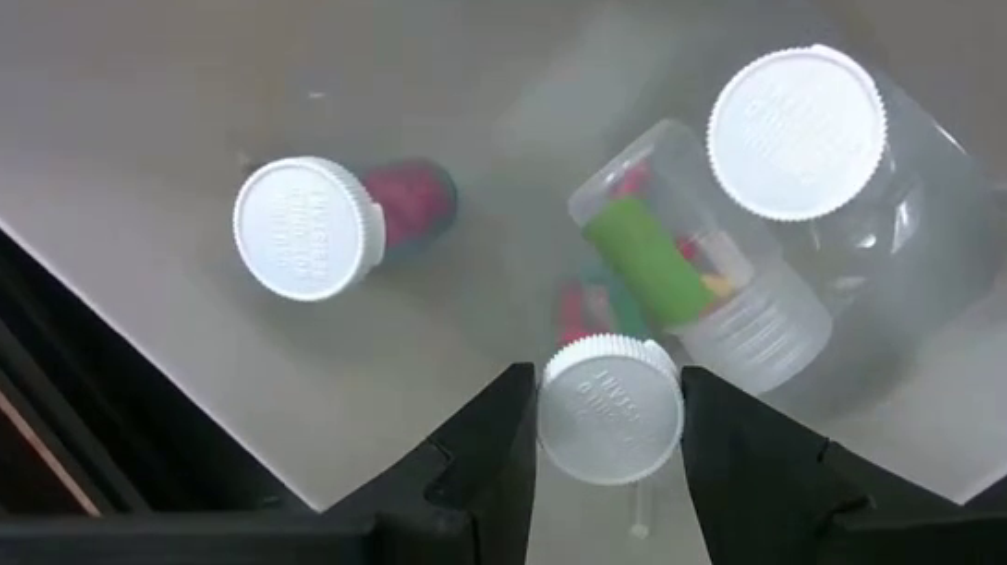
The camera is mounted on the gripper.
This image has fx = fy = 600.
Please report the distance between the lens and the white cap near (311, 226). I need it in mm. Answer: Maybe 114 mm.
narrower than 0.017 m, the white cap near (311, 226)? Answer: no
